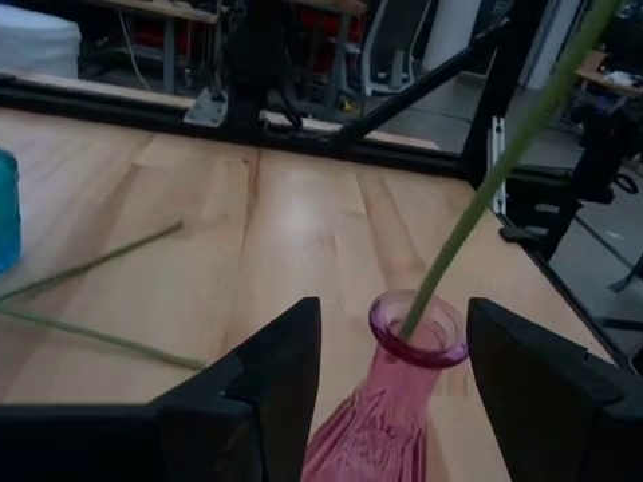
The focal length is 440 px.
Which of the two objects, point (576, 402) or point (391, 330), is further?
point (391, 330)

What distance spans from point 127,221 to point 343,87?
8.927 feet

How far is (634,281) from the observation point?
2.230 m

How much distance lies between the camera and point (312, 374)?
9.3 cm

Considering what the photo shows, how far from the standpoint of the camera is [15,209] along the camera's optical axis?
13.35 inches

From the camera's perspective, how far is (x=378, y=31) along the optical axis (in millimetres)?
2731

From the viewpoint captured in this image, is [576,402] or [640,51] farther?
[640,51]

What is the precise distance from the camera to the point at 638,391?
58 millimetres

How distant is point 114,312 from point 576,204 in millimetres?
720

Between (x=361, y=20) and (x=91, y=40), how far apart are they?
171.8 cm

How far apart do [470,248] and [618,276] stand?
2314 mm

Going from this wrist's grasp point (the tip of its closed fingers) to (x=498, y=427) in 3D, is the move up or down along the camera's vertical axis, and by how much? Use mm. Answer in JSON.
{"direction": "down", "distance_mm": 18}

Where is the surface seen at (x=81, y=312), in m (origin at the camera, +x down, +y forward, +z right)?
(0.051, 0.319, -0.169)

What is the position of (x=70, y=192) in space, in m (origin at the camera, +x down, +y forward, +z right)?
(-0.049, 0.456, -0.251)

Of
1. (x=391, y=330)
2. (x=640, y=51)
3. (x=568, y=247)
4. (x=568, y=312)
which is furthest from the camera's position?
(x=640, y=51)

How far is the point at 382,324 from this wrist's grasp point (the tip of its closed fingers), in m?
0.027

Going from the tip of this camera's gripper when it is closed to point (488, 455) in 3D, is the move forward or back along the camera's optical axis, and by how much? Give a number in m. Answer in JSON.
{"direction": "forward", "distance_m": 0.159}

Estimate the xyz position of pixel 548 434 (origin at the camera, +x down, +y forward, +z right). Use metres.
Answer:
(0.032, 0.067, 0.037)

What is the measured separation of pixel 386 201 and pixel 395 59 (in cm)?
261.4

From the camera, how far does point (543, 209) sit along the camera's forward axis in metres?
0.712

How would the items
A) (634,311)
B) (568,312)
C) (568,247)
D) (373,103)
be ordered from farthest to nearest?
(373,103) > (568,247) > (634,311) > (568,312)

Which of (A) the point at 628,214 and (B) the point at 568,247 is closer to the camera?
(B) the point at 568,247

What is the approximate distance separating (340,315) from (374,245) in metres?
0.127

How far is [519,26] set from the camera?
576 millimetres

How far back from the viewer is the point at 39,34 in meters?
2.069

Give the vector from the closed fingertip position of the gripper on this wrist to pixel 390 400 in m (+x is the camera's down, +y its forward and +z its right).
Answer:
(0.033, 0.034, 0.003)

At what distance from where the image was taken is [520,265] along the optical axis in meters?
0.483
